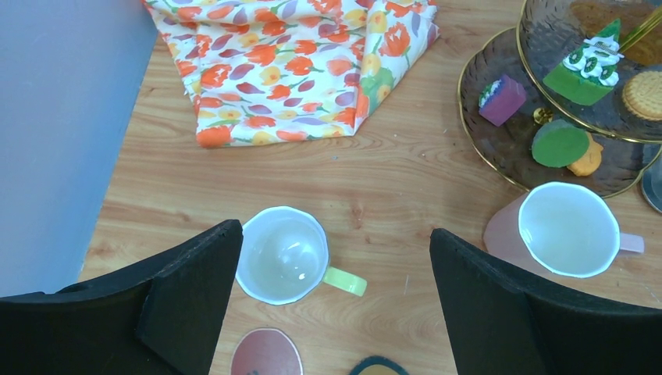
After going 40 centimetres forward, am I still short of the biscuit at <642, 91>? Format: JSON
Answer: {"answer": false}
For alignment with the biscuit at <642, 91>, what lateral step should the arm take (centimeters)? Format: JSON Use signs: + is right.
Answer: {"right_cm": 27.3}
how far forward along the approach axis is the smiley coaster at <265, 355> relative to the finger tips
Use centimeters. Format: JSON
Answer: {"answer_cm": 1.4}
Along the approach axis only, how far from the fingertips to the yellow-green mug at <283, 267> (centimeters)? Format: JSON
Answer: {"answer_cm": 9.6}
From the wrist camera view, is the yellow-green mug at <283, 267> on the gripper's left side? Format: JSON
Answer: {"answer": true}
